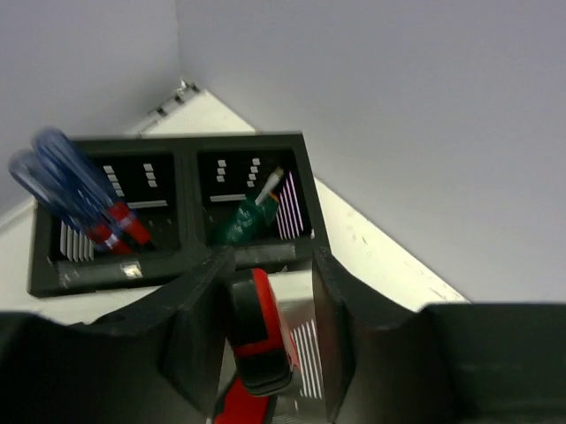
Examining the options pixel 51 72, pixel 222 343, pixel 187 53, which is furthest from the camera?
pixel 187 53

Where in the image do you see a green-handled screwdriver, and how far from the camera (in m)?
(240, 220), 0.284 m

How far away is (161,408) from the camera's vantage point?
0.070 m

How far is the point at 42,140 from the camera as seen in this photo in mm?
207

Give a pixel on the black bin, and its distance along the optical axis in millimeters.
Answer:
(168,265), 218 millimeters

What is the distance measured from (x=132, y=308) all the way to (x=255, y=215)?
8.09 inches

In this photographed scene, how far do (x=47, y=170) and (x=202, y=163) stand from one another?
0.103 meters

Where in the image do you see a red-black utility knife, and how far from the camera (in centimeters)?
(256, 340), 11.5 centimeters

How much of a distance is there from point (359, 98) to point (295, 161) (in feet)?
0.319

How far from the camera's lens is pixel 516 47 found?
21.5 centimetres

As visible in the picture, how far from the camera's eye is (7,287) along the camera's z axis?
0.309m

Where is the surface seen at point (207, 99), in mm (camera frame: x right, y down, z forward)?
(-101, -151, 444)

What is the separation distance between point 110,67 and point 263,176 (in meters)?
0.207

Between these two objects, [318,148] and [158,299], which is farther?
[318,148]

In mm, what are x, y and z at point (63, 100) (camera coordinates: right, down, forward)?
(-218, -114, 335)

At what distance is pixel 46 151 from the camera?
20.7 cm

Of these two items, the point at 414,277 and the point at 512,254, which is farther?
the point at 414,277

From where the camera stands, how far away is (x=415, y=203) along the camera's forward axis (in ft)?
1.169

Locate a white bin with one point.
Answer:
(305, 352)

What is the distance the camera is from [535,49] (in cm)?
21.0

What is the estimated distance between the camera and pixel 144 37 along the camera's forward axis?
36.7 centimetres
